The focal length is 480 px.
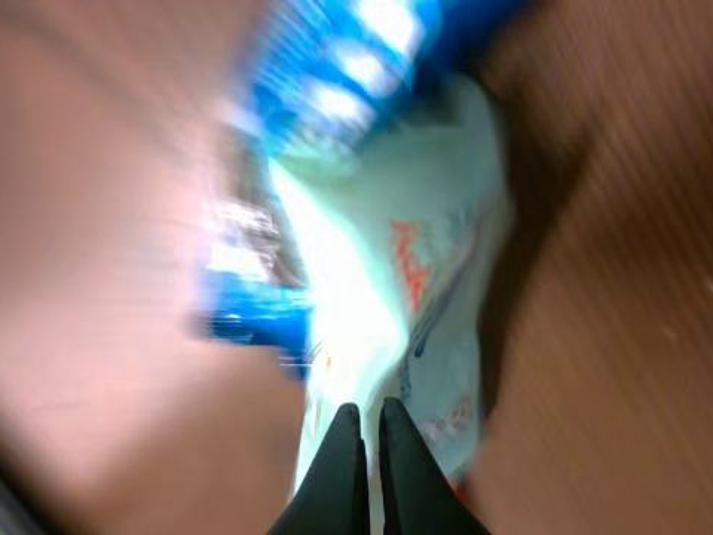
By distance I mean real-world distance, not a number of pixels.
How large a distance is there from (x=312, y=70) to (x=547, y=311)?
0.333 feet

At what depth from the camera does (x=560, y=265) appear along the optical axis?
0.15 meters

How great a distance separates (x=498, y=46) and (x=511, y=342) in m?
0.09

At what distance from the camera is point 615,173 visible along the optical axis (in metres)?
0.13

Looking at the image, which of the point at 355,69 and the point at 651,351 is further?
the point at 651,351

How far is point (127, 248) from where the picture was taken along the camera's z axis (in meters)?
0.19

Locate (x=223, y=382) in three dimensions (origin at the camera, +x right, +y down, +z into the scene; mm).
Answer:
(-56, 48, 203)

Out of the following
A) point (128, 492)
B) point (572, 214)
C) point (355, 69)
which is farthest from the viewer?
point (128, 492)

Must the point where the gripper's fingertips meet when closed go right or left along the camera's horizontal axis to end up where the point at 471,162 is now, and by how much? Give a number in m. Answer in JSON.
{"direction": "right", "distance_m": 0.030}

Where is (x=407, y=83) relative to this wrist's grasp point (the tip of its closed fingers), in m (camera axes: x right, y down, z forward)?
(0.012, -0.079, 0.023)

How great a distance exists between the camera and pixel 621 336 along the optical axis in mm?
150

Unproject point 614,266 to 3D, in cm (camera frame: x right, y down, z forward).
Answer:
(7.7, 0.0, 14.3)

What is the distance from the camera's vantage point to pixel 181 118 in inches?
6.51

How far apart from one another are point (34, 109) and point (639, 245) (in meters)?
0.21

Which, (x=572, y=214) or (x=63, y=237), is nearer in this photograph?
(x=572, y=214)

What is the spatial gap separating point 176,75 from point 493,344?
0.14m

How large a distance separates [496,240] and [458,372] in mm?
44

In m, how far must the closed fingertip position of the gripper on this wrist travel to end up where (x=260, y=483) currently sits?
0.15

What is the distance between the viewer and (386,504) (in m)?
0.06

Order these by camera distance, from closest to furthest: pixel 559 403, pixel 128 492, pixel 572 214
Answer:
pixel 572 214 < pixel 559 403 < pixel 128 492

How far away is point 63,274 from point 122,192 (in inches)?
2.13

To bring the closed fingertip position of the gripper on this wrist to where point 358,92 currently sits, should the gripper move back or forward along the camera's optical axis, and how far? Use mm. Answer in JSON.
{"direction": "forward", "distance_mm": 23}

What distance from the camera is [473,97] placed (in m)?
0.13

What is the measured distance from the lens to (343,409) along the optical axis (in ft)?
0.29

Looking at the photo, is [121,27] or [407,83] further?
[121,27]

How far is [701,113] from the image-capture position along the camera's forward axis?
0.12 m

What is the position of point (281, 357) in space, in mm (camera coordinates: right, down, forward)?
(-29, 35, 190)
